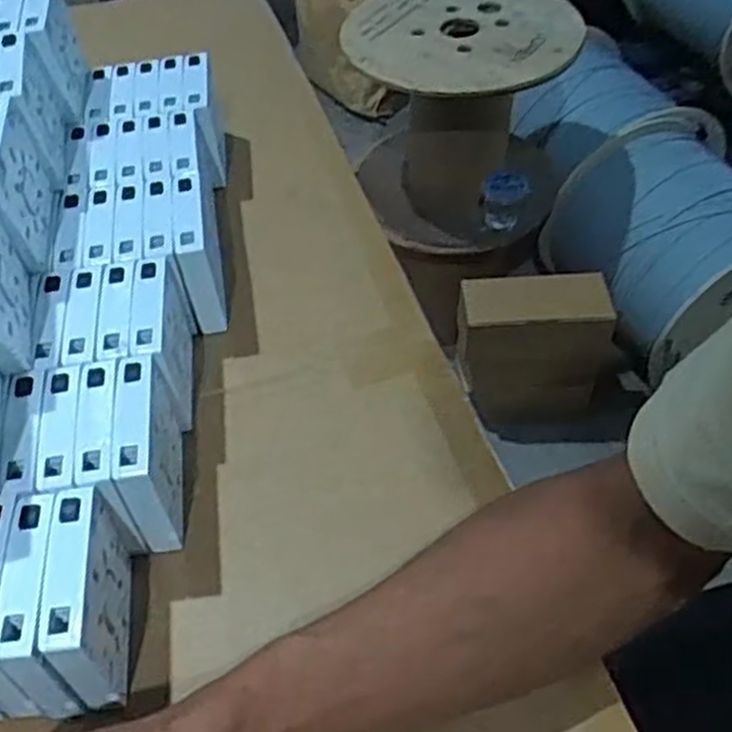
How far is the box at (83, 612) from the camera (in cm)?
42.5
